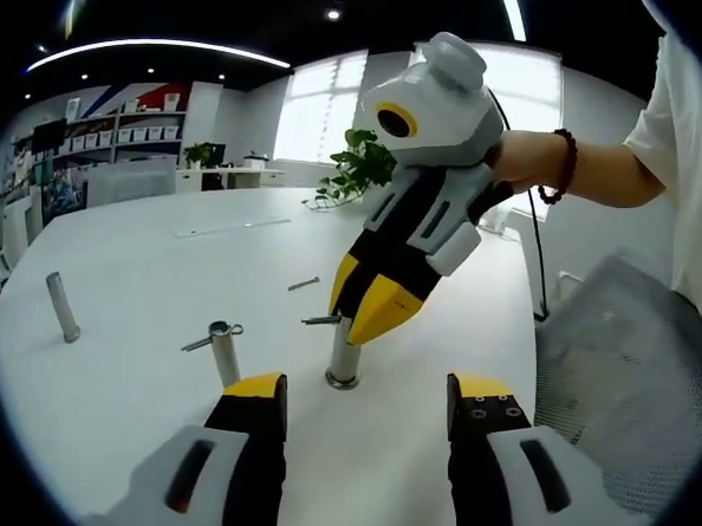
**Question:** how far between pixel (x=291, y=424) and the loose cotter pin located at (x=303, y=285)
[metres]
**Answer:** 0.197

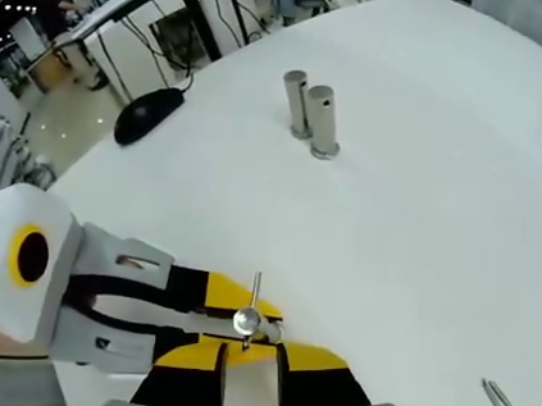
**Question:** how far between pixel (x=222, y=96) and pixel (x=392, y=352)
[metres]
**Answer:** 0.330

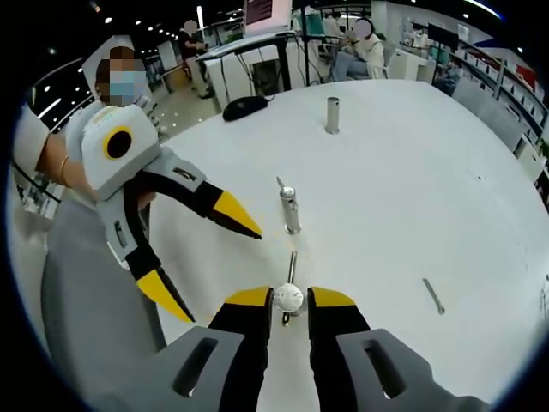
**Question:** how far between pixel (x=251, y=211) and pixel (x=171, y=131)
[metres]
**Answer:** 2.656

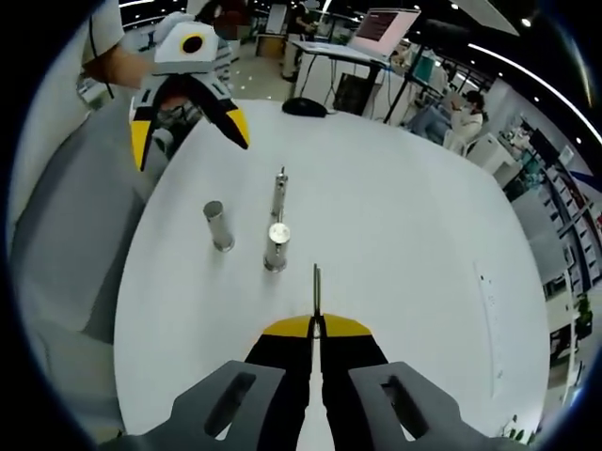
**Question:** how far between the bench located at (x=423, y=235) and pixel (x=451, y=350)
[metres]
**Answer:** 0.197

